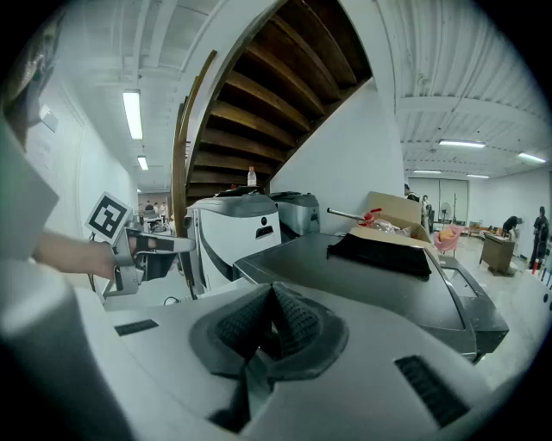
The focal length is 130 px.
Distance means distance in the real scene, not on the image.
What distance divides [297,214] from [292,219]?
0.07 meters

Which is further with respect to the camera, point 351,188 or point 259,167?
point 259,167

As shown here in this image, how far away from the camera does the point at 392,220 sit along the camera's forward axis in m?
0.98

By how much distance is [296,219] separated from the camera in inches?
48.02

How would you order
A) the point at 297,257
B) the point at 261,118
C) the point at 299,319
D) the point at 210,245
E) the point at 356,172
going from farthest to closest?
1. the point at 356,172
2. the point at 261,118
3. the point at 210,245
4. the point at 297,257
5. the point at 299,319

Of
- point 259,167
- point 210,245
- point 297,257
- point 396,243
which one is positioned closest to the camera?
point 297,257

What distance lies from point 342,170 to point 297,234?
91.5 cm

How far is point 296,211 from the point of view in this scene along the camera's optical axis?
3.960 feet

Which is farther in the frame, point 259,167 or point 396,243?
point 259,167

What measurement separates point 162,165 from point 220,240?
4752 mm

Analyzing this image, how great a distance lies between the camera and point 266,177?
2026mm

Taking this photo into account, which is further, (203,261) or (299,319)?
(203,261)

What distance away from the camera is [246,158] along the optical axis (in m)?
1.58

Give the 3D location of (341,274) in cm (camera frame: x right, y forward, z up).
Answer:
(17.2, 30.5, -14.6)

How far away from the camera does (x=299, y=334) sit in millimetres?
70

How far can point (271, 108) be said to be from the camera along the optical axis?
0.99 meters

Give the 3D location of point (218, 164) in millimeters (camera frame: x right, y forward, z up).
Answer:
(-644, 1345, 611)

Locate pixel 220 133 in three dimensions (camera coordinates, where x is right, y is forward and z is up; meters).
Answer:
(-0.540, 1.086, 0.842)

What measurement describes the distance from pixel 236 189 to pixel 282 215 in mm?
642

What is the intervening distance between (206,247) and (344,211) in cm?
143.1

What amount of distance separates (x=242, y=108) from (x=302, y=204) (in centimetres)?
107.1

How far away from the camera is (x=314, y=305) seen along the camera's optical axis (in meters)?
0.07

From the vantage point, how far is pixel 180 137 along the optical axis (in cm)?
114.3
